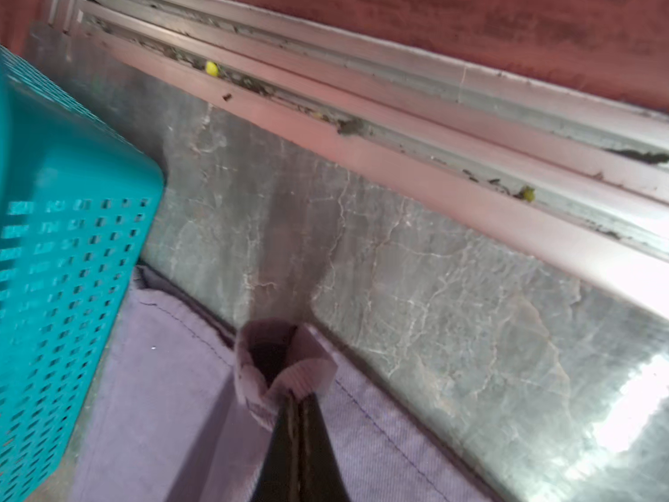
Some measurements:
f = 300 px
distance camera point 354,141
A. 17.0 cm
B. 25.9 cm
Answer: A. 17.0 cm
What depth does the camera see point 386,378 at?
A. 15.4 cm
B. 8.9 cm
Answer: A. 15.4 cm
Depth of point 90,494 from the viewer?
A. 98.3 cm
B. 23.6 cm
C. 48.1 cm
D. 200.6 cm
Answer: B. 23.6 cm
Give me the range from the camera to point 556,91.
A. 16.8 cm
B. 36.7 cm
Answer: A. 16.8 cm
